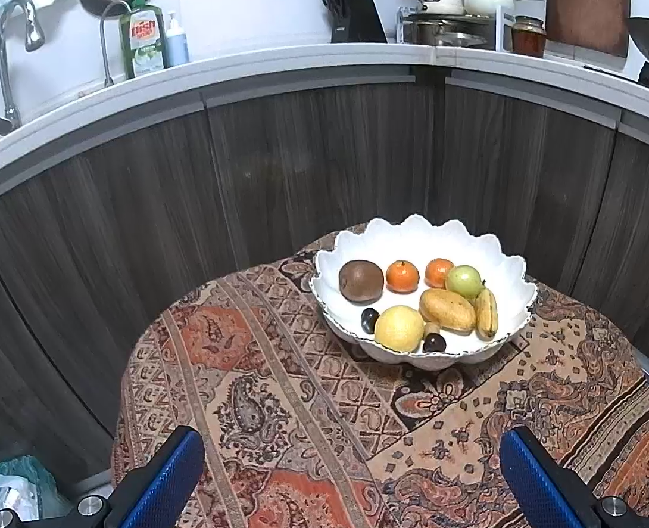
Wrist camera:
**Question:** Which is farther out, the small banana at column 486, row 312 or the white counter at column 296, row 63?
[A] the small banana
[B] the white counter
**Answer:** B

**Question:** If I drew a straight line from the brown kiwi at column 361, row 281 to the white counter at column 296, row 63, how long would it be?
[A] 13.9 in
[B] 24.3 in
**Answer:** A

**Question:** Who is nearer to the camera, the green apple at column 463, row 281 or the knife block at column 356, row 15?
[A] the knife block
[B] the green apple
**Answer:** B

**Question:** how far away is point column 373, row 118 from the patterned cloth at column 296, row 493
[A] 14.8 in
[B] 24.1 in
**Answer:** B

